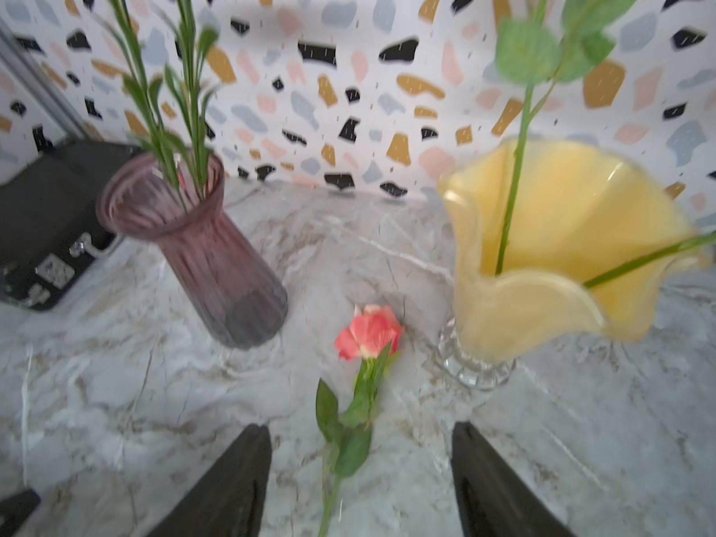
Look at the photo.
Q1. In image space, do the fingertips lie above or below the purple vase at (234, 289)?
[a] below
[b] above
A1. a

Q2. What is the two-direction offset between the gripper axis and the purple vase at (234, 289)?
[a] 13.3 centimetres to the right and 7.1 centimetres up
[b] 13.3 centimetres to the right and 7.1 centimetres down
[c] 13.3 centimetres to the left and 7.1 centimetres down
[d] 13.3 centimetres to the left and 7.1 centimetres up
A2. c

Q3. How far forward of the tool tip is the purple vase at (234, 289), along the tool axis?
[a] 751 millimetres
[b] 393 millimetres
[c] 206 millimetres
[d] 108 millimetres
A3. c

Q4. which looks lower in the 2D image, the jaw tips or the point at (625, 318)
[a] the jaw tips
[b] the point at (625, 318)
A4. a

